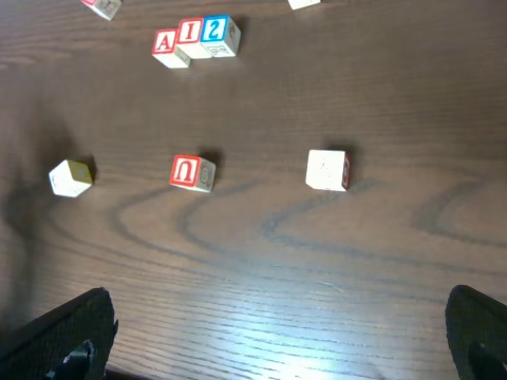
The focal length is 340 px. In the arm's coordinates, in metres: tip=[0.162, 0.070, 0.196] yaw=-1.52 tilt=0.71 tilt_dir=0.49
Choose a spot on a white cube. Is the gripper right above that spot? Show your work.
White cube: pixel (327, 169)
Where the gripper would land: (362, 277)
Offset right in the image ≈ -0.021 m
Offset up in the image ≈ 0.087 m
Image right, in the arm's axes = (cos(yaw), sin(yaw)) = (cos(-1.52), sin(-1.52)) = (0.051, -0.999)
Image up, in the arm's axes = (-sin(yaw), cos(yaw)) = (0.999, 0.051)
Move = offset right × image right + offset up × image up = -0.021 × (0.051, -0.999) + 0.087 × (0.999, 0.051) = (0.086, 0.025) m
Target = tip + move = (0.162, 0.070) + (0.086, 0.025) = (0.248, 0.095) m
Distance to move = √(0.086² + 0.025²) = 0.090 m
Lined up (within 0.02 m)? 0.090 ≥ 0.02, so no
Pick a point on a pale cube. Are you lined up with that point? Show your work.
Pale cube: pixel (220, 40)
Where the gripper would land: (362, 277)
Offset right in the image ≈ -0.125 m
Offset up in the image ≈ 0.230 m
Image right, in the arm's axes = (cos(yaw), sin(yaw)) = (cos(-1.52), sin(-1.52)) = (0.051, -0.999)
Image up, in the arm's axes = (-sin(yaw), cos(yaw)) = (0.999, 0.051)
Move = offset right × image right + offset up × image up = -0.125 × (0.051, -0.999) + 0.230 × (0.999, 0.051) = (0.223, 0.137) m
Target = tip + move = (0.162, 0.070) + (0.223, 0.137) = (0.385, 0.207) m
Distance to move = √(0.223² + 0.137²) = 0.262 m
Lined up (within 0.02 m)? 0.262 ≥ 0.02, so no
